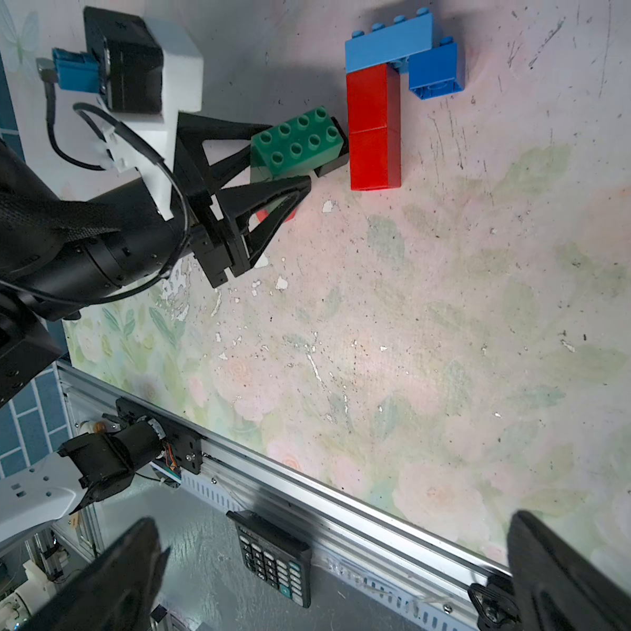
In the wrist camera view, aligning the jaws with the lego at pixel [437, 64] takes a move of 0.07 meters right and 0.13 meters up.
The green brick at pixel [301, 143] lies roughly 0.25 meters from the fingertips.
Ignoring sideways offset, the lego at pixel [437, 64] is ahead of the fingertips along the gripper's pointing direction by 0.22 meters.
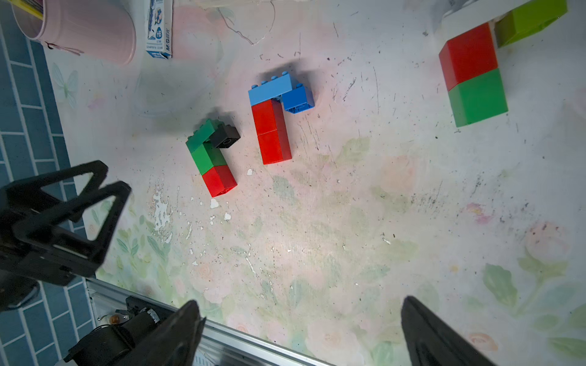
In the wrist camera view, aligning the jaws with the lego at pixel [467, 55] takes a move of 0.16 meters right and 0.11 meters up.
The lime brick at pixel [526, 20] lies roughly 0.28 meters from the fingertips.
Ignoring sideways offset, the green brick at pixel [477, 97] is ahead of the fingertips along the gripper's pointing direction by 0.15 meters.
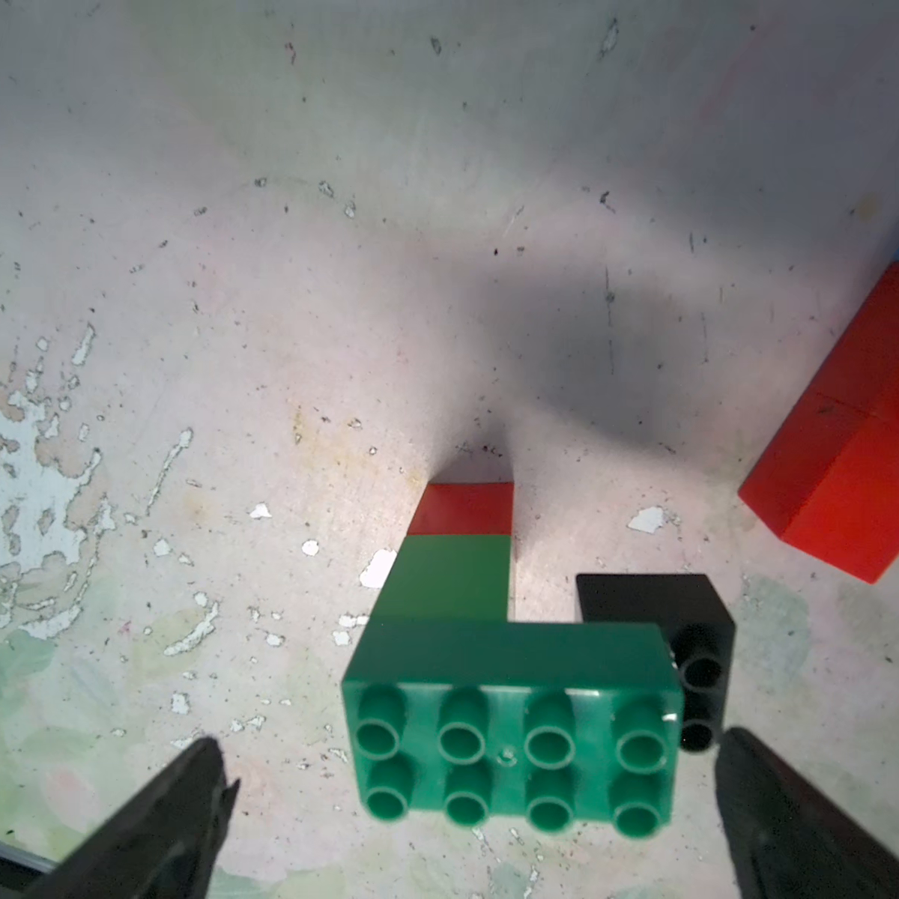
In the wrist camera view, aligning the jaws with the green brick at pixel [474, 703] takes a move of 0.00 meters right and 0.02 meters up.
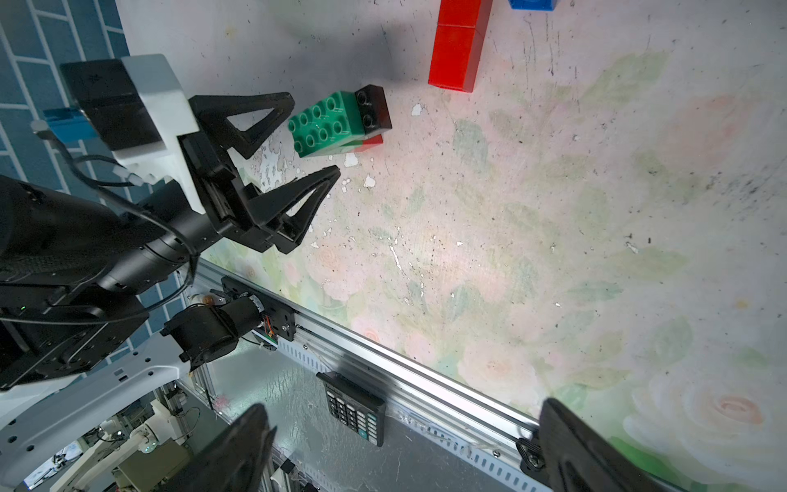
In the wrist camera view, aligning the jaws with the green brick at pixel [329, 125] takes a move of 0.06 meters left and 0.07 meters up.
